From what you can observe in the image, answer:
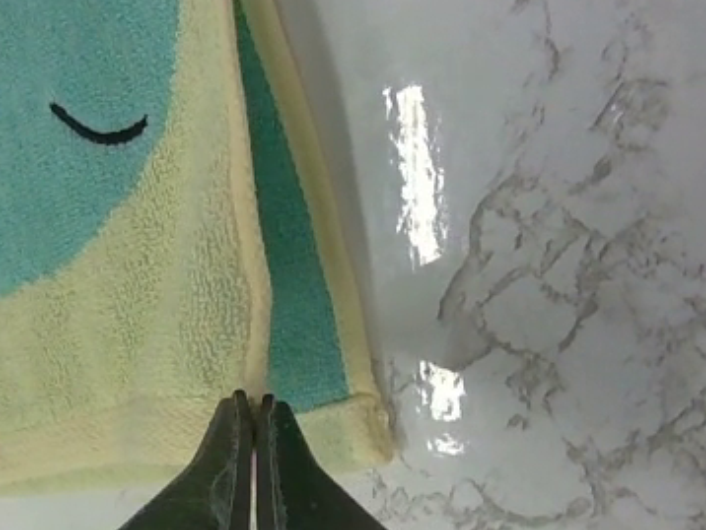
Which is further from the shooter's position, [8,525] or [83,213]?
[8,525]

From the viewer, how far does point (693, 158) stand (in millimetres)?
135

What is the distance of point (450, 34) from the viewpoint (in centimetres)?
14.6

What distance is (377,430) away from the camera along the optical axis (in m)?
0.17

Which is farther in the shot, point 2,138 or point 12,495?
point 12,495

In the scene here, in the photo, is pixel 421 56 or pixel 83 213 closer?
pixel 421 56

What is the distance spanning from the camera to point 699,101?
0.436 feet

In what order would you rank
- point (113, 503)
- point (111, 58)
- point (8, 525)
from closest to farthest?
point (111, 58)
point (113, 503)
point (8, 525)

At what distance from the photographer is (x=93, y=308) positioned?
18.9 cm

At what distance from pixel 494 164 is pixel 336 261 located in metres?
0.04

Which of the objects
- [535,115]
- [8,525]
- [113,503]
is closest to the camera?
[535,115]

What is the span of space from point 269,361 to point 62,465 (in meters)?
0.09

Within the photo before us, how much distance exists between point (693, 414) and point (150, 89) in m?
0.12

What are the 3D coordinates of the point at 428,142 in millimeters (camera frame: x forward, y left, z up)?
(153, -14, 23)

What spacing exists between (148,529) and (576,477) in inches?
4.00

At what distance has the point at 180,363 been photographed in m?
0.18

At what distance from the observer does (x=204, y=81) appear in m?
0.16

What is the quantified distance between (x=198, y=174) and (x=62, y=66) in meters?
0.04

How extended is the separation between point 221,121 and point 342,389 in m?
0.06

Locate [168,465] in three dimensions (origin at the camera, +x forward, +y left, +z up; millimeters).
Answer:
(192, 47, -52)

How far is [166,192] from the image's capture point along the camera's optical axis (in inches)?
6.66

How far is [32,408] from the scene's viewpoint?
0.21m

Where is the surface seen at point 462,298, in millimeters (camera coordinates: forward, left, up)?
(158, -22, -7)
